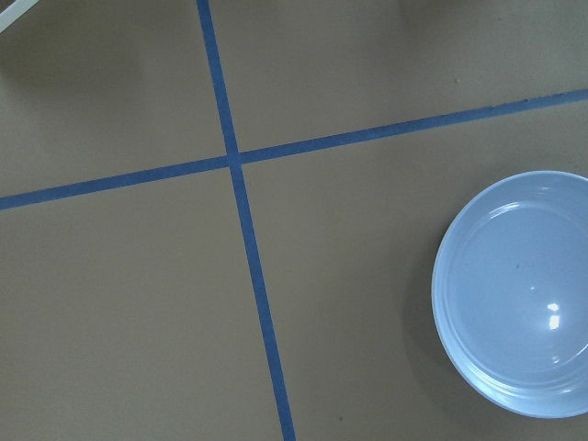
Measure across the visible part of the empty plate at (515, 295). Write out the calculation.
Actual size ≈ 19.1 cm
Edge pixels: (509, 176), (509, 410)
Size in the image = 410 − 176 = 234 px
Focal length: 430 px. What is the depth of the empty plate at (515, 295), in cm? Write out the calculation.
Depth = focal length × actual size / size in the image = 430 × 19.1 / 234 = 35.1 cm
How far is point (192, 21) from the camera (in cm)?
36.1
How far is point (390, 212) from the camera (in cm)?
36.6
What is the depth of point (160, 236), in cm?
35.2
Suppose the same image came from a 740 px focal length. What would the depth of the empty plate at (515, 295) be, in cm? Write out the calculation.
Depth = focal length × actual size / size in the image = 740 × 19.1 / 234 = 60.4 cm
